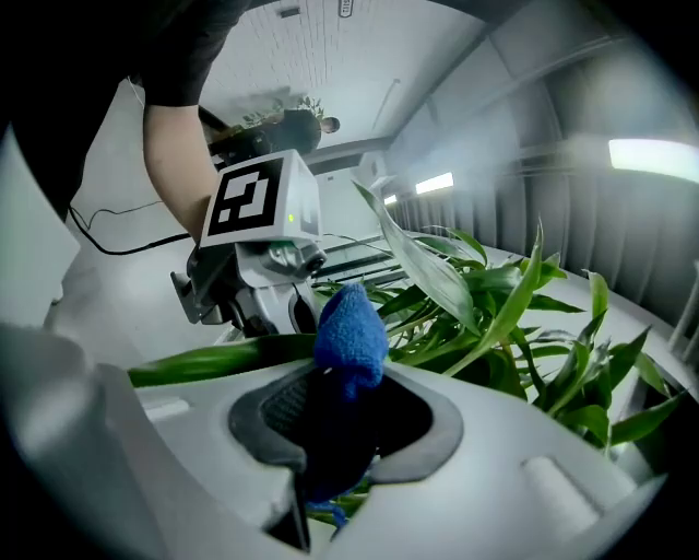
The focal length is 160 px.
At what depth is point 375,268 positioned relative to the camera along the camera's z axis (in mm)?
2386

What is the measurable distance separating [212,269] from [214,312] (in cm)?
5.2

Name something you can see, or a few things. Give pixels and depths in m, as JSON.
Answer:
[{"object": "cloth", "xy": [351, 335], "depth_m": 0.083}]

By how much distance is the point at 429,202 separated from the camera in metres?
3.177

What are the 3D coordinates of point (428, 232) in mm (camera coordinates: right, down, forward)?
(1824, -1138, 3586)

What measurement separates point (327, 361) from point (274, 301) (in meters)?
0.057

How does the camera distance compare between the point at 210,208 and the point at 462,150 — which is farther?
the point at 462,150

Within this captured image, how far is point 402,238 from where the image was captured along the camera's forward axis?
134mm

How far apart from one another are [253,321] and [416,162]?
13.473 ft

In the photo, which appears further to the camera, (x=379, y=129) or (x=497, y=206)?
(x=379, y=129)

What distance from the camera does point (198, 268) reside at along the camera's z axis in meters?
0.088

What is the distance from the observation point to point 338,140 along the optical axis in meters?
3.282

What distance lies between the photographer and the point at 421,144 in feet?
8.346

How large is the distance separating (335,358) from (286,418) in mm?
39

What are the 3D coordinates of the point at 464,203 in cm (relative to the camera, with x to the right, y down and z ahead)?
(183.1, -123.9, 221.1)

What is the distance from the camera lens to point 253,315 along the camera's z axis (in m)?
0.102

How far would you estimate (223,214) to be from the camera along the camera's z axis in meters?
0.084
